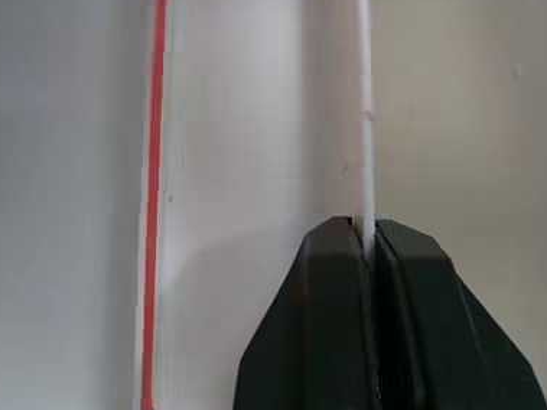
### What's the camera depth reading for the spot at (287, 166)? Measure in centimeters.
approximately 12.7 cm

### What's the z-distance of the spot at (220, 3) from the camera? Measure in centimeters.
approximately 13.9 cm

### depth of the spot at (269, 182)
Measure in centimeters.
approximately 12.6 cm

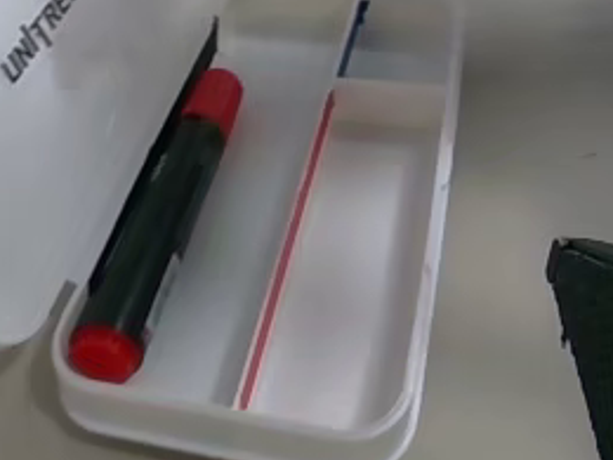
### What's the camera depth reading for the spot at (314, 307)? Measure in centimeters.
approximately 23.6 cm

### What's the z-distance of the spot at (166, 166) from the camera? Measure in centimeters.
approximately 26.0 cm

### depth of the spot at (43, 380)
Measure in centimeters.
approximately 21.9 cm

